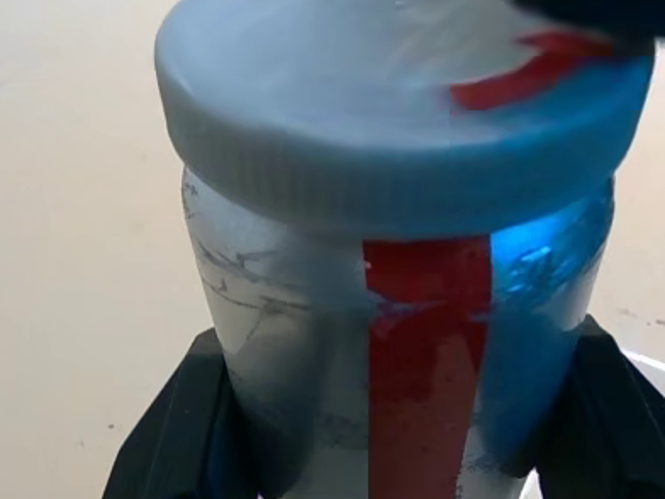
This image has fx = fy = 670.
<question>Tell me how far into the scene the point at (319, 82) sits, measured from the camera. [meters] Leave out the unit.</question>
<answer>0.063</answer>
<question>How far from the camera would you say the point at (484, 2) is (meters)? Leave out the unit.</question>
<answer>0.075</answer>
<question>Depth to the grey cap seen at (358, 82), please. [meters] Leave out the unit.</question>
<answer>0.063</answer>
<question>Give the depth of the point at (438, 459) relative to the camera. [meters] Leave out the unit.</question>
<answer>0.082</answer>
